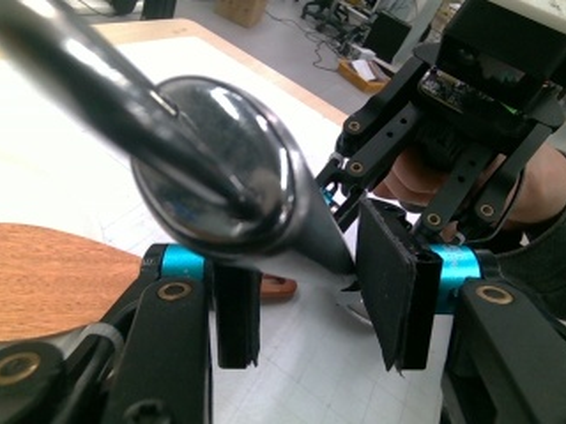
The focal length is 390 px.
In this photo, does the surface at (186,295) lie less than 200 millimeters from the point the shot was taken from? Write 1 for yes and 0 for no.
1
I want to know how far the surface at (434,235) is from the camera.
roughly 159 millimeters
Can you tell how far the surface at (349,198) is from the camera?
roughly 171 millimeters
